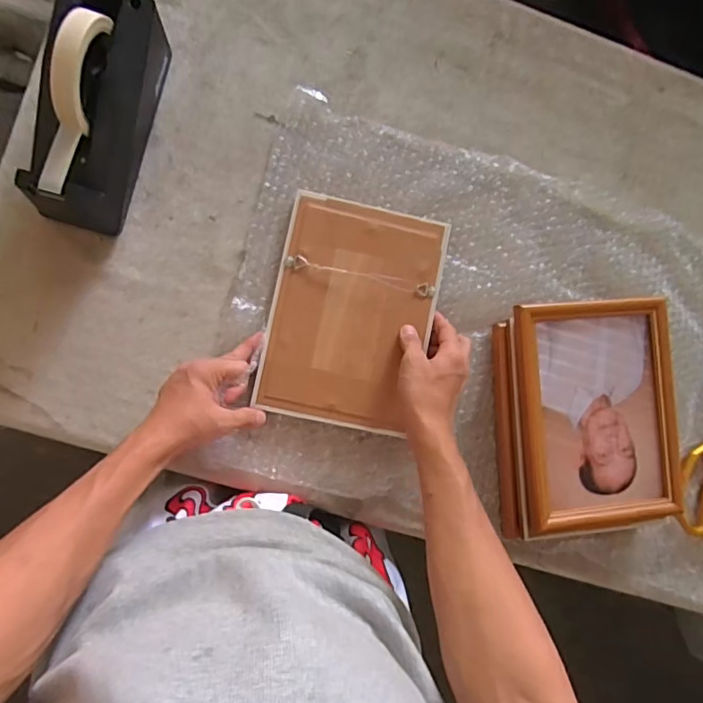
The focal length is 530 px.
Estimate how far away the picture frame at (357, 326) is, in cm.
54.8
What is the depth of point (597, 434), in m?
0.54
